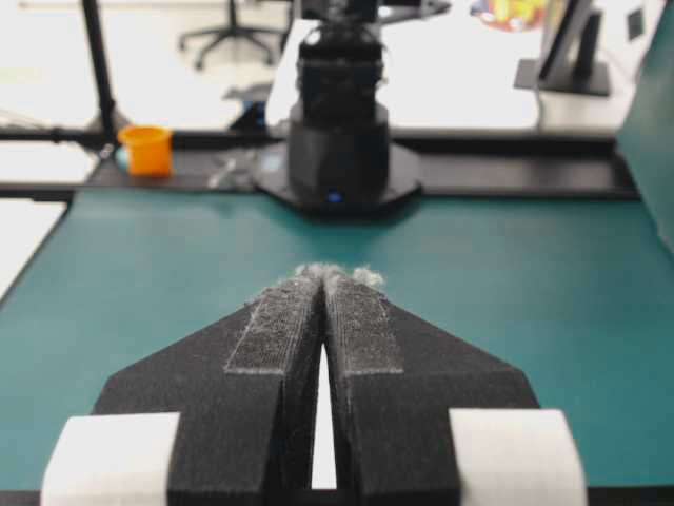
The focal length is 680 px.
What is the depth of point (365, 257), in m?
0.715
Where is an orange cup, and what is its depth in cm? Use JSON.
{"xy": [145, 142], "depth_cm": 84.5}
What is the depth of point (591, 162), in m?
0.935
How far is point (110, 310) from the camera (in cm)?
62.9
